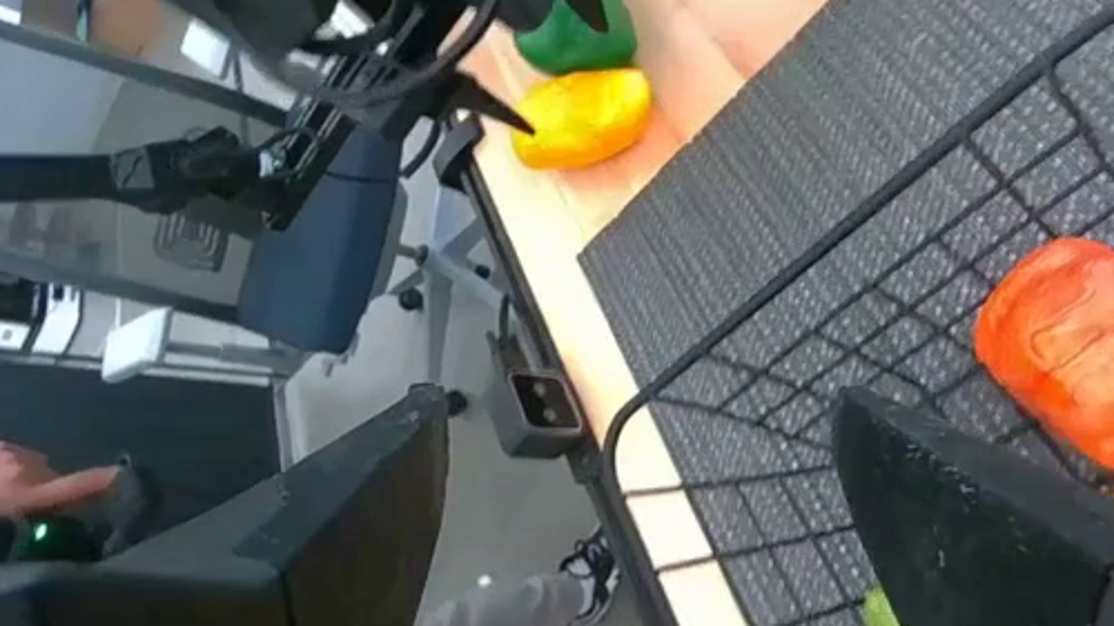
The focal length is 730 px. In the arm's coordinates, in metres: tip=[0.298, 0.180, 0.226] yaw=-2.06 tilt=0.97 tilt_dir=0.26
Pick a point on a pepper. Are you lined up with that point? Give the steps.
Pepper: at (584, 108)
Spot straight below the gripper: (1053, 467)
Error right in the picture ≈ -0.202 m
Error up in the picture ≈ 0.218 m
Picture right, in the arm's axes = (cos(yaw), sin(yaw)) = (cos(-2.06), sin(-2.06)) = (-0.470, -0.883)
Picture up, in the arm's axes = (-sin(yaw), cos(yaw)) = (0.883, -0.470)
Move = error right × picture right + error up × picture up = -0.202 × (-0.470, -0.883) + 0.218 × (0.883, -0.470) = (0.287, 0.076) m
Target = tip + move = (0.298, 0.180) + (0.287, 0.076) = (0.585, 0.256) m
Length of the move = √(0.287² + 0.076²) = 0.297 m
Lined up (within 0.02 m)? 0.297 ≥ 0.02, so no
